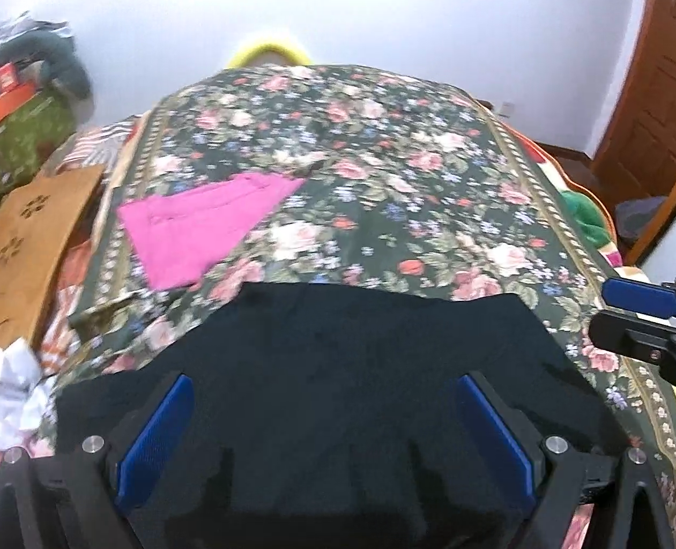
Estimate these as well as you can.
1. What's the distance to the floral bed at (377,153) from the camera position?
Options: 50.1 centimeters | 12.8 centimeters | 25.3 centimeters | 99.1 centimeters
50.1 centimeters
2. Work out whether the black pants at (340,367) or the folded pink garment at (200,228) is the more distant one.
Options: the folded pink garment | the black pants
the folded pink garment
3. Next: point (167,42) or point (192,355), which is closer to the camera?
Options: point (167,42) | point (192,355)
point (192,355)
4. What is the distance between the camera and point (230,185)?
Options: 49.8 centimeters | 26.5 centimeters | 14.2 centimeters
49.8 centimeters
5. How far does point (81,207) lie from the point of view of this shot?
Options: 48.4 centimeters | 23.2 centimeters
48.4 centimeters
